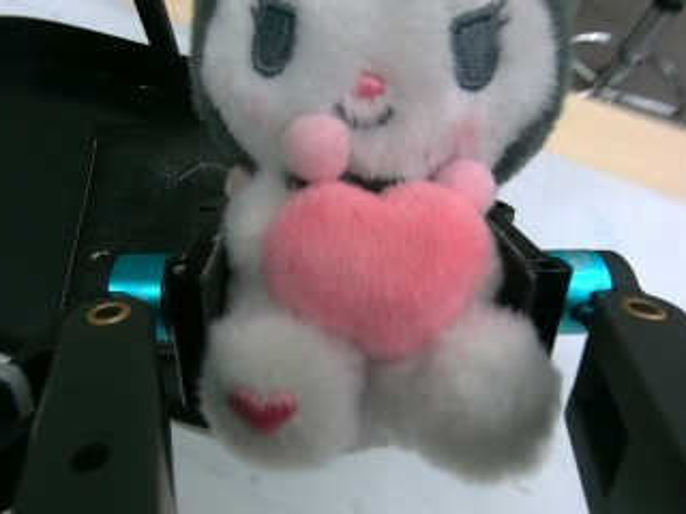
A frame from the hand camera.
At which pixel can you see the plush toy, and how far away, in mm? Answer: (x=371, y=225), 73mm
